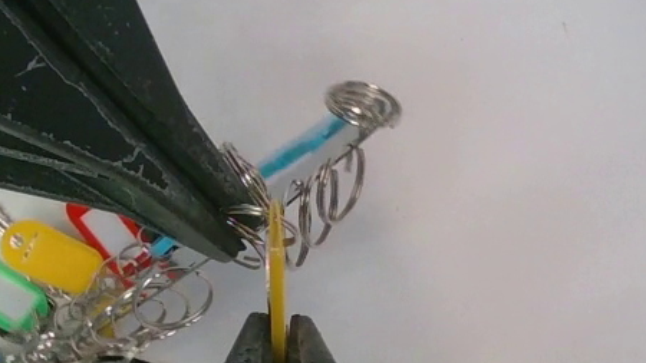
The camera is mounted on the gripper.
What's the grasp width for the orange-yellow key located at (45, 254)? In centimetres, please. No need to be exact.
About 2 cm

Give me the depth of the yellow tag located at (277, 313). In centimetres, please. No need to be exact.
About 13 cm

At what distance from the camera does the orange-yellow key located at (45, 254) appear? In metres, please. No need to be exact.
About 0.27 m

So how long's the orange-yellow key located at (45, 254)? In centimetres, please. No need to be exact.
About 4 cm

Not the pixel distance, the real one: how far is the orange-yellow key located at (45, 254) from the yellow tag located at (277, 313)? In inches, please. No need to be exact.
About 7 in

